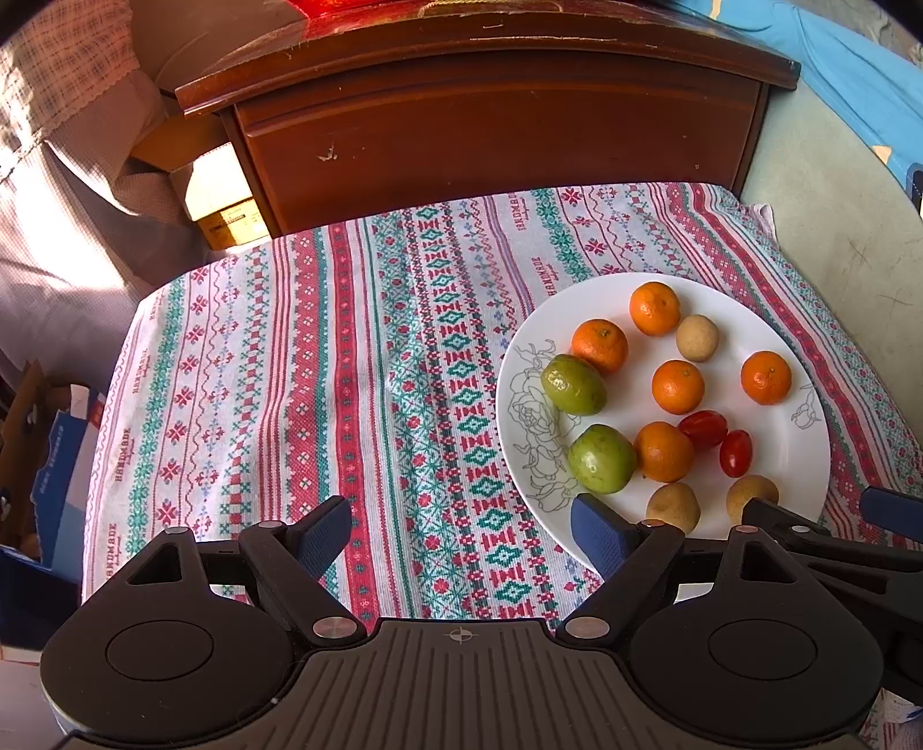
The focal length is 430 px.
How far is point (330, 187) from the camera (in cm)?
30.1
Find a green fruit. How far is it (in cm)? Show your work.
Pixel: (600, 459)
Edge pixels: (579, 483), (625, 438)
Apparent size = √((625 - 579)² + (483 - 438)²) = 64 px
True size ≈ 3.0 cm
Depth = focal length · true size / apparent size = 430 · 3.0 / 64 = 20.2 cm
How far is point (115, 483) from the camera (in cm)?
21.9
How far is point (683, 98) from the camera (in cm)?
25.3
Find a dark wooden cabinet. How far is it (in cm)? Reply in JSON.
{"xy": [490, 126], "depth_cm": 27.5}
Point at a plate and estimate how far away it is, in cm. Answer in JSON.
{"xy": [796, 461], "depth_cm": 19.0}
